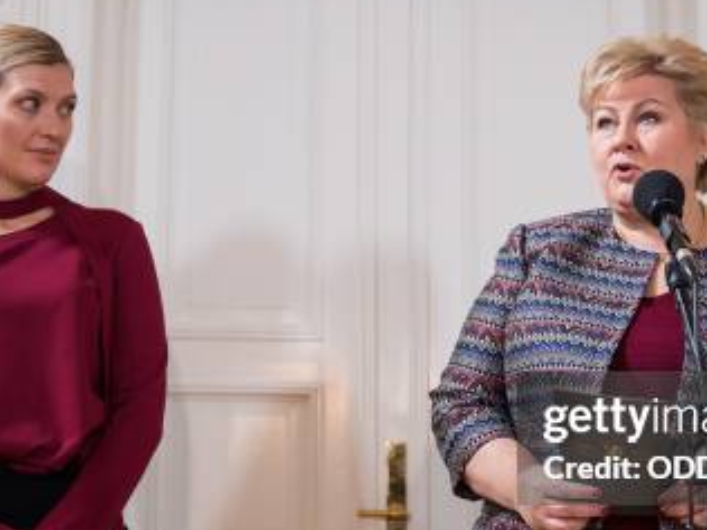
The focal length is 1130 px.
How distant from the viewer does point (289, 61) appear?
2926 millimetres

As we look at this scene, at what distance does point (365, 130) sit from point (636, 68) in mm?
1113

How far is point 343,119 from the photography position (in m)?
2.90

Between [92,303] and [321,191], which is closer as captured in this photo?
[92,303]

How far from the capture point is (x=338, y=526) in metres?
2.73

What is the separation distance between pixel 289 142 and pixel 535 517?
148 cm

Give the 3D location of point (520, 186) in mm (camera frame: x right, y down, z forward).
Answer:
(425, -199, 2858)

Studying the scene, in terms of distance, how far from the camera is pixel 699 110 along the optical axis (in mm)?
1885

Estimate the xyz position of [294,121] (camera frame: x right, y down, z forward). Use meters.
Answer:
(-0.15, -0.37, 2.89)

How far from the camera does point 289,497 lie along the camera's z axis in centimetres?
275

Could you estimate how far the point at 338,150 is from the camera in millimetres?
2880

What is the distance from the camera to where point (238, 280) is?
2828mm

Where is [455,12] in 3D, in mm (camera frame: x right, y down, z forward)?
(266, -660, 2947)

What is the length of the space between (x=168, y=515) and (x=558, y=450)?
133cm

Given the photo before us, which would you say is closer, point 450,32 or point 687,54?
point 687,54

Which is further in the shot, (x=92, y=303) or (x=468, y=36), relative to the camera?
(x=468, y=36)

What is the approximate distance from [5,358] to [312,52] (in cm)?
138

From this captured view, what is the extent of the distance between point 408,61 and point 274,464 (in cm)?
108

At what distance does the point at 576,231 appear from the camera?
1.88 m

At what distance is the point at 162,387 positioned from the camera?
194 cm

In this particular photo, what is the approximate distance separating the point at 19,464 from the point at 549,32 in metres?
1.80
